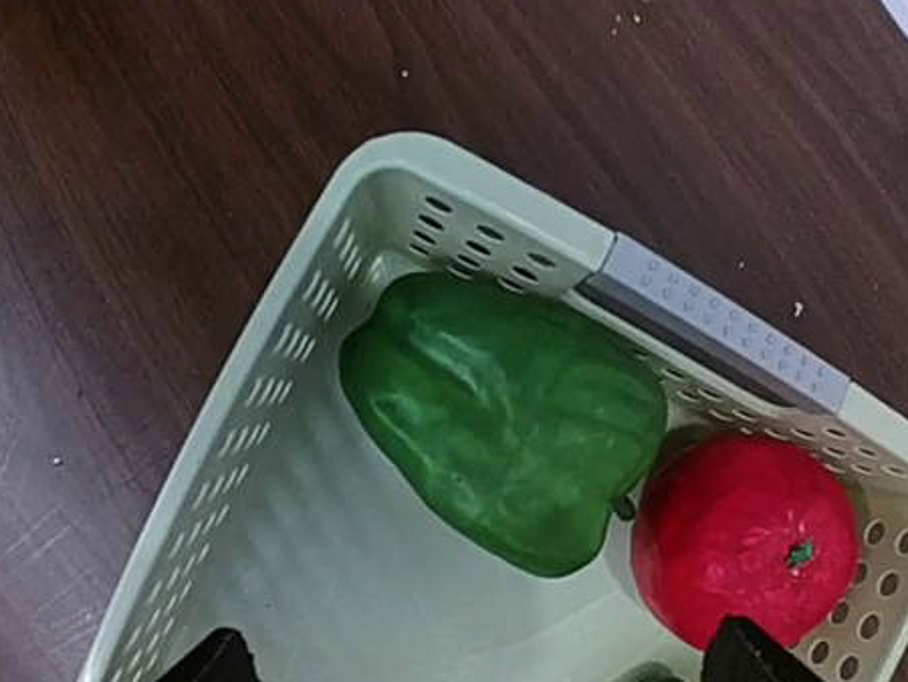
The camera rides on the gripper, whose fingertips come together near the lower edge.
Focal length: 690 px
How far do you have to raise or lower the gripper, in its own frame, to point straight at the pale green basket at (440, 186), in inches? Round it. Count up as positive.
2
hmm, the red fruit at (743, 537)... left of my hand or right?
right
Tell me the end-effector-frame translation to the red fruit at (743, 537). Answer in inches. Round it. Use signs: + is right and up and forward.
3, -2, 3
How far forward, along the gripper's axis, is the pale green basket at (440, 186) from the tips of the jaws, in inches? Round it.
4
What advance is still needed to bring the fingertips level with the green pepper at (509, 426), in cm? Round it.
8
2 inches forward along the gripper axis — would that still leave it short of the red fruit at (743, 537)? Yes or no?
yes
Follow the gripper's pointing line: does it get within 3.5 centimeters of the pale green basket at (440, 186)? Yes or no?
no
